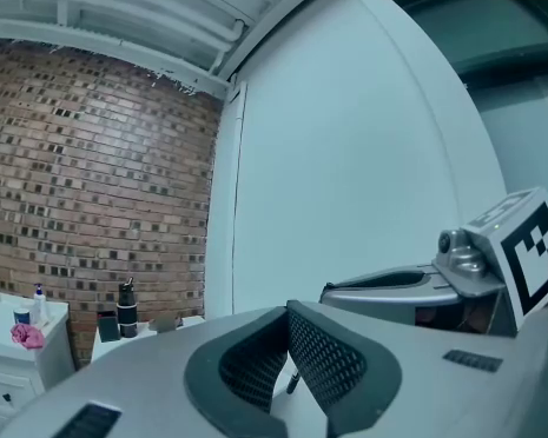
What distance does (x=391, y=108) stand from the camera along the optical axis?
361mm

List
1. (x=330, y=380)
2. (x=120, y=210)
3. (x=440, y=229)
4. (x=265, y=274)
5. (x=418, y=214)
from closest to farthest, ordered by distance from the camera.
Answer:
(x=330, y=380), (x=440, y=229), (x=418, y=214), (x=265, y=274), (x=120, y=210)

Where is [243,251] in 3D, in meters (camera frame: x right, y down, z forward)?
(-0.142, 0.150, 0.811)

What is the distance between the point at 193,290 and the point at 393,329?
1237 mm

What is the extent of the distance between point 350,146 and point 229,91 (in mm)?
1321

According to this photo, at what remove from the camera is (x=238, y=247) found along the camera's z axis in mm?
844

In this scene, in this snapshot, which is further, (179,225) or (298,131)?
(179,225)

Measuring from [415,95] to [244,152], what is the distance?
2.631ft

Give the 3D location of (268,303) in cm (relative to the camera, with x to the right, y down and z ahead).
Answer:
(-2.5, 32.2, 64.1)

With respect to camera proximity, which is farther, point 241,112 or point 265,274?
point 241,112

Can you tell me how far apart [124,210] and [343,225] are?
1124 mm

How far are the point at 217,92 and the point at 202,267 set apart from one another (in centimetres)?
143.5

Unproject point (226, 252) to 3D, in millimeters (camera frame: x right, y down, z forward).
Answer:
(-236, 168, 870)

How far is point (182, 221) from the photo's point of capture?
3.557ft

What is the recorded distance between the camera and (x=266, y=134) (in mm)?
791

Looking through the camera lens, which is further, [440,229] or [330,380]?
[440,229]

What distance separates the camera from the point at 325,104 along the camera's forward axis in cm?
53.7

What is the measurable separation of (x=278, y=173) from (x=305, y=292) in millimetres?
447

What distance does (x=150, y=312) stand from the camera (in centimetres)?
87.3

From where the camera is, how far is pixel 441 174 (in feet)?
0.90

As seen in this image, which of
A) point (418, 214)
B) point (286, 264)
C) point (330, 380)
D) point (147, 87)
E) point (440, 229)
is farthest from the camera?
point (147, 87)

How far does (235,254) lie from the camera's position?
2.822ft

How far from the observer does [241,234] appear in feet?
2.77
